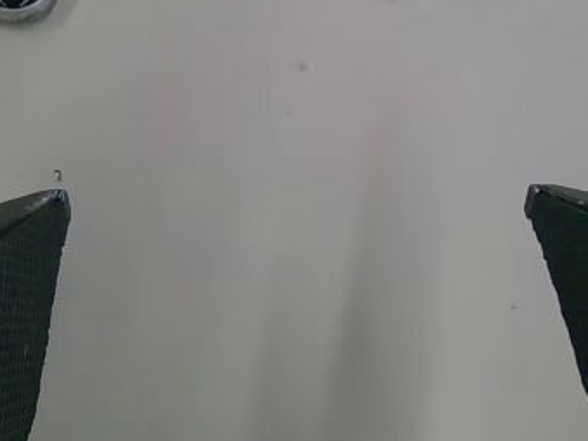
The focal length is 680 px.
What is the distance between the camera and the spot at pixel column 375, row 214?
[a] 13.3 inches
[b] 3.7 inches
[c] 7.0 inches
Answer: [c]
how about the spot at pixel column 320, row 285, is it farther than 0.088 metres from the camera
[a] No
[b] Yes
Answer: [b]
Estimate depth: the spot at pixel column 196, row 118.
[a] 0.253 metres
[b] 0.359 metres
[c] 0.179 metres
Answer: [c]
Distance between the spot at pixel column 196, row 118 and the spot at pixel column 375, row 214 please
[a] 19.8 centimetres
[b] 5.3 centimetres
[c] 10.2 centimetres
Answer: [b]
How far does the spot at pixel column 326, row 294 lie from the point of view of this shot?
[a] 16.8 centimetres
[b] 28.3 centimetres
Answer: [a]
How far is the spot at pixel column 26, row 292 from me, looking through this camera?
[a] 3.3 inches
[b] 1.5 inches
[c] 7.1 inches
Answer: [a]
